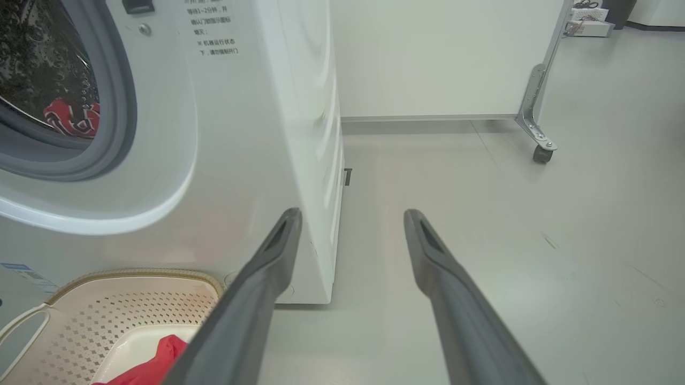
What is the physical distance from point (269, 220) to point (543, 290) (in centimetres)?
49.3

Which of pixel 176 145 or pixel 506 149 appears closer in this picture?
pixel 176 145

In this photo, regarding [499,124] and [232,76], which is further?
[499,124]

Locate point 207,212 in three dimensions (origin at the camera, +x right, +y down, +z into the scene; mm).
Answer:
(-156, -5, 307)

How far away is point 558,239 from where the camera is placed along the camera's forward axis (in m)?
0.550

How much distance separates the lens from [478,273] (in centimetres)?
50.8

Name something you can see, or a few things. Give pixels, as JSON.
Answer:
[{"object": "steel drum", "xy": [37, 64]}]

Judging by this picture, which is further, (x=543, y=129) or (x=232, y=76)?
(x=543, y=129)

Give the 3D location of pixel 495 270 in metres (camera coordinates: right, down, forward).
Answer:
(0.297, 0.106, 0.510)

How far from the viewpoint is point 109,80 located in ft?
0.709

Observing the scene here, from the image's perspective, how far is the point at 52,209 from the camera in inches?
13.26

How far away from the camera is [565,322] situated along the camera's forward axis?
425 millimetres

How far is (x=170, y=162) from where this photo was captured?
0.276 meters

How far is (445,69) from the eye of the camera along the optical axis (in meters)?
0.772

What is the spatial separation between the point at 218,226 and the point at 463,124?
3.115ft

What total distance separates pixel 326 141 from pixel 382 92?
1.601 feet

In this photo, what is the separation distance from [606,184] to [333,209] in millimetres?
715

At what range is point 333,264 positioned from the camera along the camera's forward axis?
49.5 centimetres
